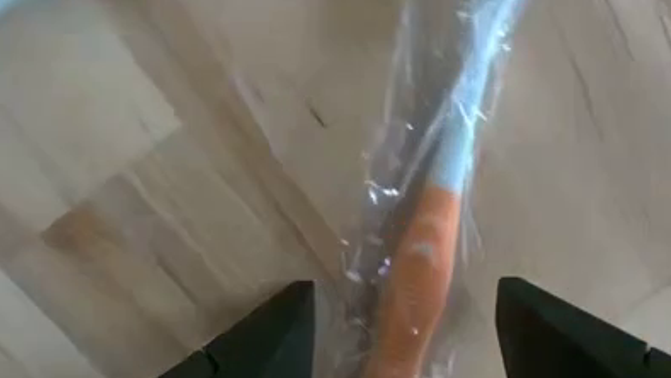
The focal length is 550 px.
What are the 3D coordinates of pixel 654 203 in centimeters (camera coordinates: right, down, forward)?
(6.8, 0.3, 11.4)

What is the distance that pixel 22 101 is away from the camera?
0.320 ft

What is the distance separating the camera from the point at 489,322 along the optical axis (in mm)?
114

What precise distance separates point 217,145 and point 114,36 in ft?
0.083

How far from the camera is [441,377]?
0.378ft

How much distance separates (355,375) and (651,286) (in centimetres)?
6.8

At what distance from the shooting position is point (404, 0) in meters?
0.101

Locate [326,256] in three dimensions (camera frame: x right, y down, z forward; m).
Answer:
(-0.002, 0.013, 0.108)

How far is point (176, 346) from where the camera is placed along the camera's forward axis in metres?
0.109

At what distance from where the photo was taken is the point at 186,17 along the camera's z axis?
0.322ft

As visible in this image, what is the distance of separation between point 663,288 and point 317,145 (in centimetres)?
8.3

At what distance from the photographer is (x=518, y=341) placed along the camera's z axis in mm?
91

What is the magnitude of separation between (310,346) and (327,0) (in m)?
0.062

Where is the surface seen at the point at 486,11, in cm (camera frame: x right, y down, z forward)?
(2.8, -3.3, 10.3)

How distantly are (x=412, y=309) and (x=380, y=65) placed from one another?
4.8 cm

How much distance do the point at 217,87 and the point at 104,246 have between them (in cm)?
3.6

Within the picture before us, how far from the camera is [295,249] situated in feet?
0.352

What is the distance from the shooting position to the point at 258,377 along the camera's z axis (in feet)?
0.218
